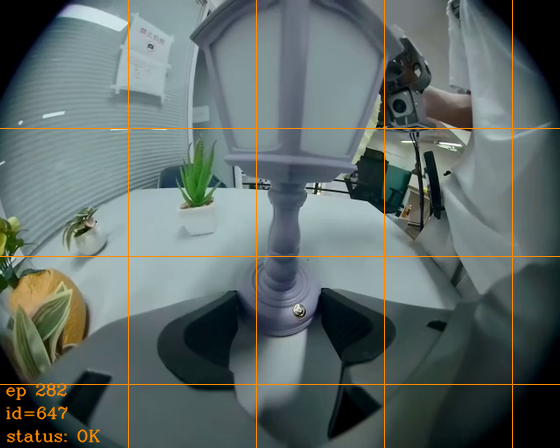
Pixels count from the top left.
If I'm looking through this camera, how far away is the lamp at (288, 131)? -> 3 cm
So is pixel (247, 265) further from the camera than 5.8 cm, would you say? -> Yes
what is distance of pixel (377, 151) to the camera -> 152 cm
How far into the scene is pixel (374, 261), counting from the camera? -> 16 cm
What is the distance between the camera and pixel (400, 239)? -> 21 cm
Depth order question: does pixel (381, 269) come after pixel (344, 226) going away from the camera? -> No
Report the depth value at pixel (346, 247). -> 18 cm
